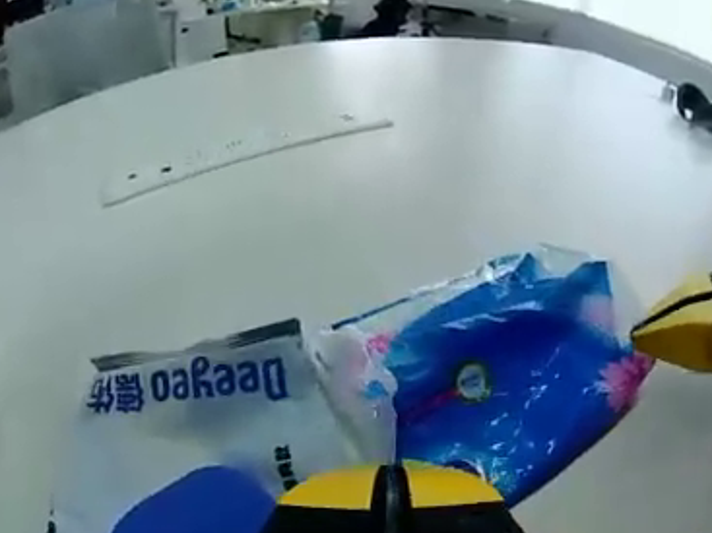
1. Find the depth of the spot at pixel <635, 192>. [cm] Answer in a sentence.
The spot at pixel <635, 192> appears at a camera distance of 32.5 centimeters.
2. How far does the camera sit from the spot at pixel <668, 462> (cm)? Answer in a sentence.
The estimated depth of the spot at pixel <668, 462> from the camera is 12.9 centimeters.
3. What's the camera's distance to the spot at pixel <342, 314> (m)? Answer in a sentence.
From the lens, the spot at pixel <342, 314> is about 0.202 meters away.
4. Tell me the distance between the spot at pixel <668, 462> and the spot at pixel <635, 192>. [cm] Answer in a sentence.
The Euclidean distance from the spot at pixel <668, 462> to the spot at pixel <635, 192> measures 28.4 centimeters.
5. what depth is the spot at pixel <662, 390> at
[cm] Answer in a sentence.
From the lens, the spot at pixel <662, 390> is about 15.9 centimeters away.
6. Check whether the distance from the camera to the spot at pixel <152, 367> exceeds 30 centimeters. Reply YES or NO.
NO.
